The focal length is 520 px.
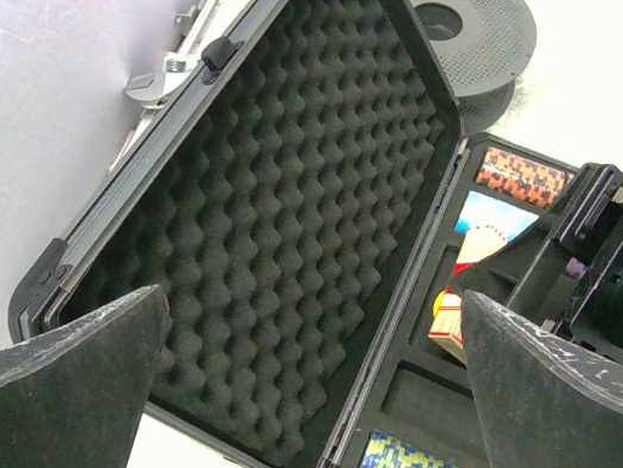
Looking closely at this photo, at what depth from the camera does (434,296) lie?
39.9cm

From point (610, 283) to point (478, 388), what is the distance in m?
0.171

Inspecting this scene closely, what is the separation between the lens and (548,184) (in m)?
0.416

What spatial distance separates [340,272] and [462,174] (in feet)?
0.495

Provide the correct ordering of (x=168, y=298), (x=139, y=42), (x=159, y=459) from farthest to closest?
1. (x=139, y=42)
2. (x=159, y=459)
3. (x=168, y=298)

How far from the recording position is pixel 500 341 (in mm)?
113

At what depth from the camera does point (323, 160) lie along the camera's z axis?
1.167 ft

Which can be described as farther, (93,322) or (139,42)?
(139,42)

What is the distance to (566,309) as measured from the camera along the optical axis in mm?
262

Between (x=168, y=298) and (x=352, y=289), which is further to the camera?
(x=352, y=289)

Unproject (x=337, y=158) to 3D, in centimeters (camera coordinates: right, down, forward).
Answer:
(1.9, -5.3, 36.7)

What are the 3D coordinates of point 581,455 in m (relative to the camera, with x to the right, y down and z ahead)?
(0.041, 0.034, 0.076)

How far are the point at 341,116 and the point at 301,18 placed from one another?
0.238 ft

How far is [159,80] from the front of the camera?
1.812ft

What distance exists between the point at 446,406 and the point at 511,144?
0.773 feet

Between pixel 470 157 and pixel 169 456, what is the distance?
0.347m

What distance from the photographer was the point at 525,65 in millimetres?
475

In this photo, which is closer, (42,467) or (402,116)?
(42,467)

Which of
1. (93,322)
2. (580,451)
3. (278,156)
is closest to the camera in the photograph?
(580,451)

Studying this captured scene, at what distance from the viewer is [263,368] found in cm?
32.5

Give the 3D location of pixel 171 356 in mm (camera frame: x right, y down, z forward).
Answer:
(-74, 65, 277)

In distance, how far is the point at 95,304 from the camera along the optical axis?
243mm

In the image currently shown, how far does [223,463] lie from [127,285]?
0.200 m
